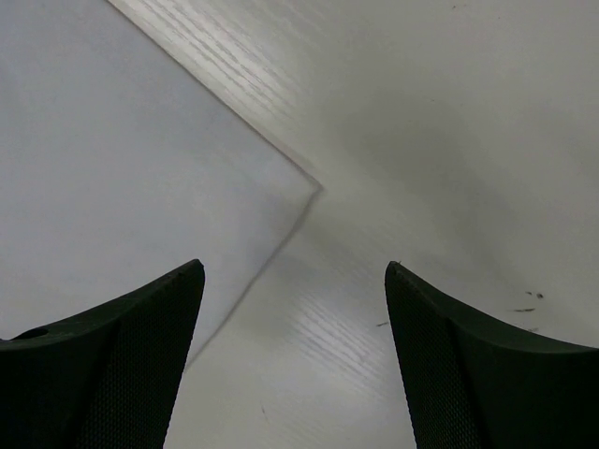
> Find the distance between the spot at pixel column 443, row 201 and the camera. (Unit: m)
0.192 meters
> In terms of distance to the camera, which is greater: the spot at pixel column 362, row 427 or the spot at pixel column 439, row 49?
The spot at pixel column 362, row 427
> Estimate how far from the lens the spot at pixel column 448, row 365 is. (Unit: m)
0.081 meters
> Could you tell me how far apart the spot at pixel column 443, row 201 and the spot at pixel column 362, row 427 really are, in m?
0.155 meters
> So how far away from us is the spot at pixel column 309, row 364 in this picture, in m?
0.223 meters
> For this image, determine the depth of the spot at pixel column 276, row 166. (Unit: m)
0.190 meters
